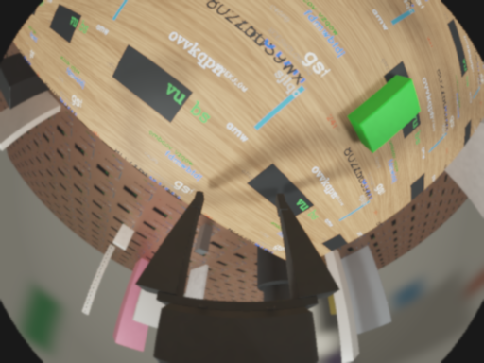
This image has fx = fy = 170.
- How far is the block at (385,112) from my fingertips? Roughly is fine.
- roughly 14 centimetres
- The gripper needs to line up with point (149,58); what side-to-side move does that take? Roughly is fine.
- Approximately 6 centimetres to the left.
- Gripper needs to go left or right to reach point (278,169)?
- Looks like right.
- What's the along-axis gap between the gripper tips and point (186,56)? Roughly is fine.
- I'd say 1 centimetre.
